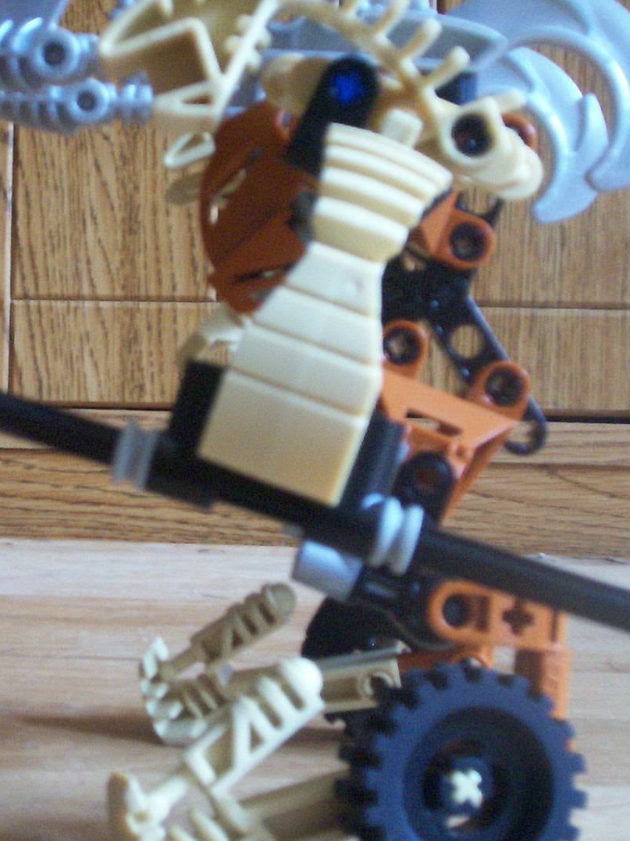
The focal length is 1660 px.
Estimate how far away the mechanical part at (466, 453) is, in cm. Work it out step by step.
Opposite edges: (384, 324), (560, 718)
True size: about 6.3 cm
Apparent size = sqrt((560 - 384)^2 + (718 - 324)^2) = 432 px
Depth = focal length * true size / apparent size = 1660 * 6.3 / 432 = 24.2 cm
